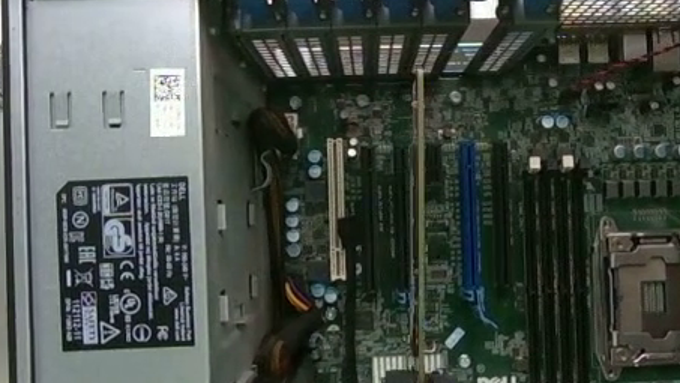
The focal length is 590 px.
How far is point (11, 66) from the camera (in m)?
0.22
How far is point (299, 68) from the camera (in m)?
0.34
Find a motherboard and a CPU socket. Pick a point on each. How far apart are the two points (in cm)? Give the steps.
Motherboard: pixel (604, 221), depth ≈ 37.1 cm
CPU socket: pixel (653, 275), depth ≈ 36.8 cm
Offset across the image ≈ 4.5 cm
Depth offset = 37.1 - 36.8 = 0.3 cm
Distance = √(offset across the image² + depth offset²) = √(4.5² + 0.3²) = 4.5 cm
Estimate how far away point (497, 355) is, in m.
0.37
